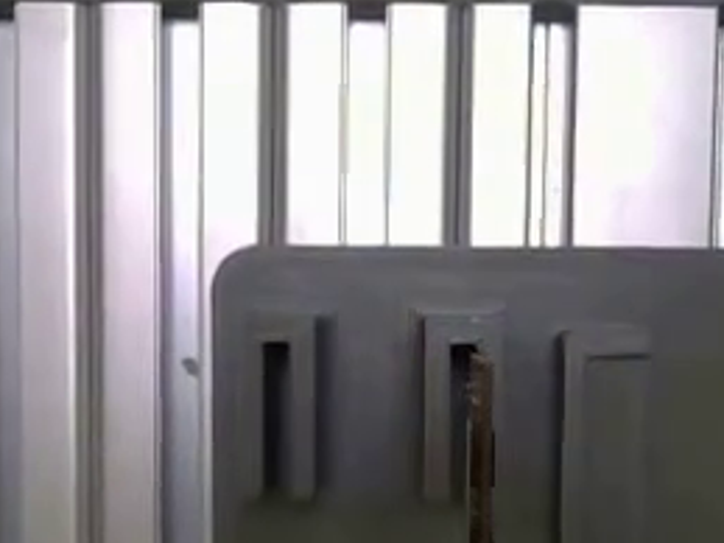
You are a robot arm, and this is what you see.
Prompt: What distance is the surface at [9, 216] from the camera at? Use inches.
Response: Approximately 9.6 in

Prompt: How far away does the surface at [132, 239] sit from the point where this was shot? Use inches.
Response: Approximately 9.5 in

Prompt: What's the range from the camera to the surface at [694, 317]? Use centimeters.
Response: Approximately 22.7 cm

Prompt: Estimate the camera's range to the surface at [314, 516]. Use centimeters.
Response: Approximately 22.8 cm

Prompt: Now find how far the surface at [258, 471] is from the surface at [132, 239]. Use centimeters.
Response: Approximately 6.1 cm

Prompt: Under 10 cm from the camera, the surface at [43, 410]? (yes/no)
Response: No

